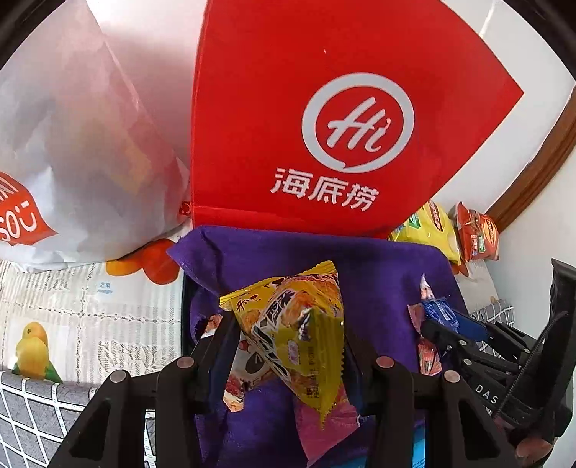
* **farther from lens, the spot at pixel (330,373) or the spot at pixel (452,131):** the spot at pixel (452,131)
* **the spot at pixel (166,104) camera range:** 19.9 centimeters
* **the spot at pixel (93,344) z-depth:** 13.4 centimeters
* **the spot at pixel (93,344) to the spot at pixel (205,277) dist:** 12.5 centimeters
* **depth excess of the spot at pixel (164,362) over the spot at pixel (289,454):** 2.9 centimeters
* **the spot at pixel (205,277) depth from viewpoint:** 18.1 centimeters
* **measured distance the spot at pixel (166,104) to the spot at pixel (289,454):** 34.4 centimeters
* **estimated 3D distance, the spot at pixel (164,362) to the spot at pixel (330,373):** 15.0 centimeters
